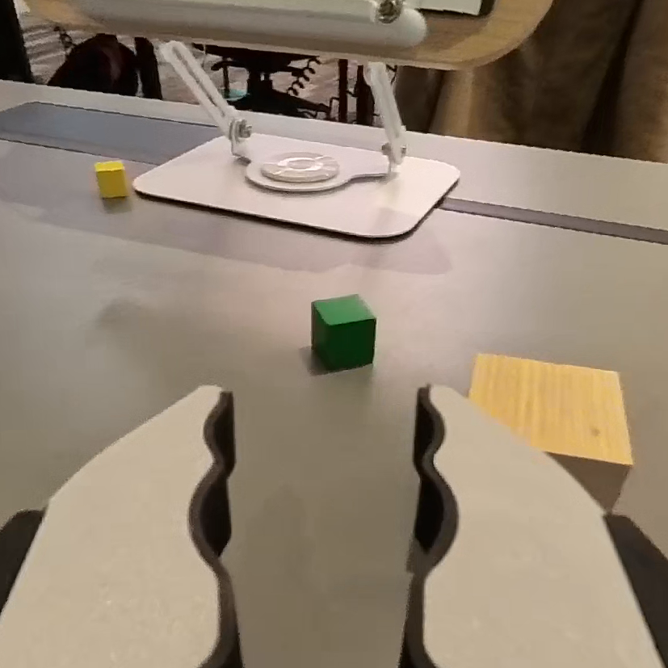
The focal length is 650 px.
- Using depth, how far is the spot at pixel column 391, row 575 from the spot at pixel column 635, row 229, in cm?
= 35.4
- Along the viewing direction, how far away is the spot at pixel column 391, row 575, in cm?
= 21.2
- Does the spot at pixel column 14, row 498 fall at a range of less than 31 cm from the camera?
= yes
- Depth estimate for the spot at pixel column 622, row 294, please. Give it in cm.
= 39.1
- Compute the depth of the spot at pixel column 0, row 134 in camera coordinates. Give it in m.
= 0.642
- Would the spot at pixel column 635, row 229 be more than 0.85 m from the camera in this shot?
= no
